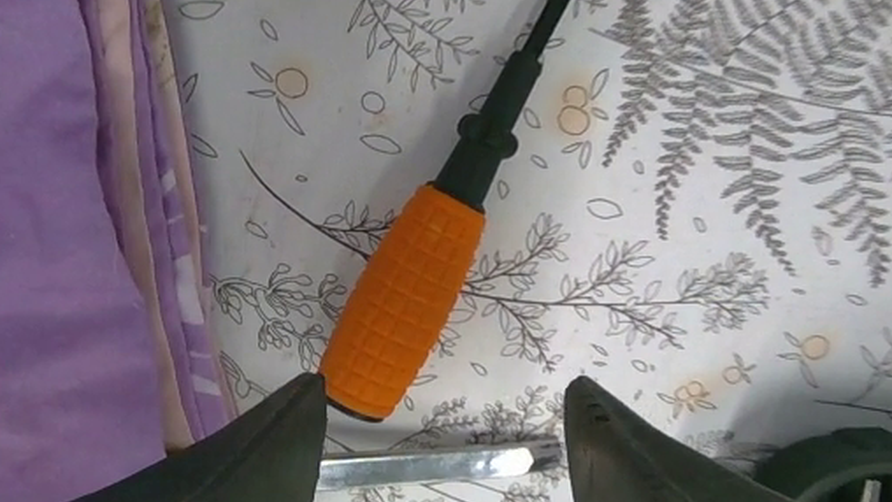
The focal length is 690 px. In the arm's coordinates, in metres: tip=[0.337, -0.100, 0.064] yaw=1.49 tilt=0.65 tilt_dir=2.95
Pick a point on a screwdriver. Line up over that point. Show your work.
Screwdriver: pixel (402, 301)
Going straight down, the gripper lands at: (433, 348)
Offset right in the image ≈ -0.008 m
Offset up in the image ≈ 0.012 m
Image right, in the arm's axes = (cos(yaw), sin(yaw)) = (cos(1.49), sin(1.49)) = (0.081, 0.997)
Image up, in the arm's axes = (-sin(yaw), cos(yaw)) = (-0.997, 0.081)
Move = offset right · image right + offset up · image up = -0.008 · (0.081, 0.997) + 0.012 · (-0.997, 0.081) = (-0.013, -0.007) m
Goal = tip + move = (0.337, -0.100) + (-0.013, -0.007) = (0.324, -0.107) m
Distance to move = √((-0.013)² + (-0.007)²) = 0.015 m
Already lined up (within 0.02 m)? 0.015 < 0.02, so yes
